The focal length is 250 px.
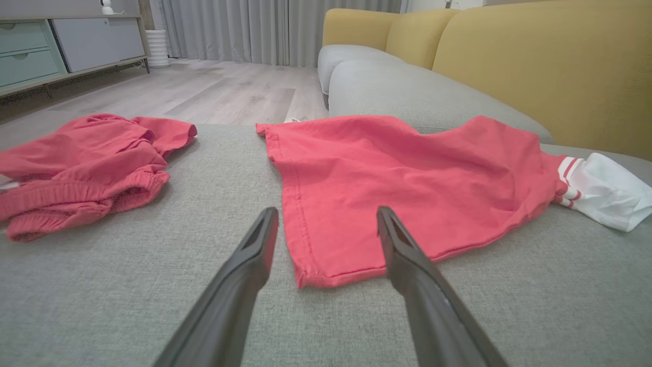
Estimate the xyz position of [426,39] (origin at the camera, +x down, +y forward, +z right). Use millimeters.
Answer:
(-976, 1538, 624)

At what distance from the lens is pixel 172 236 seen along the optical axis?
0.189 m

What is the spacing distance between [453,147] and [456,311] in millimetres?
229

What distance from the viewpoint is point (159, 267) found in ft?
0.548

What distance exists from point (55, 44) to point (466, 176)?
7.678 feet

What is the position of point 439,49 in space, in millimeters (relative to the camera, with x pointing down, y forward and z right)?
(-836, 1405, 649)

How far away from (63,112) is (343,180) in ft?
6.555

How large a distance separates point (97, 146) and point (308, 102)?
5.901 feet

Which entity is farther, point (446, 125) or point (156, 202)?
point (446, 125)

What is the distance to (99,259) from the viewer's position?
17.0 centimetres

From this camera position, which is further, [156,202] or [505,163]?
[505,163]

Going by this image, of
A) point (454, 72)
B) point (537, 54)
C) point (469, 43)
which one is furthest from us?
point (454, 72)

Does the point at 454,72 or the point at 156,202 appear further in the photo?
the point at 454,72

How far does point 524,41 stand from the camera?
0.807 meters

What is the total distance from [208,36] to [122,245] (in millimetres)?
3847

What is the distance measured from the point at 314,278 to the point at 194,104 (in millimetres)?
1859

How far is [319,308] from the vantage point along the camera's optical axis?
0.153 meters

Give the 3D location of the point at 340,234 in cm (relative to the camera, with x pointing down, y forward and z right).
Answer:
(3.1, 19.6, 1.1)

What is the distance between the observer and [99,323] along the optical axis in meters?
0.137

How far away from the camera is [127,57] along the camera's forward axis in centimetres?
205.1

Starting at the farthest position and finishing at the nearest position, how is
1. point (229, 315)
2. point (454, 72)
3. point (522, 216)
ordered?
point (454, 72) > point (522, 216) > point (229, 315)

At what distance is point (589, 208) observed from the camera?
23.3 centimetres

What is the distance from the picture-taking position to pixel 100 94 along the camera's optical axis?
1.721 m
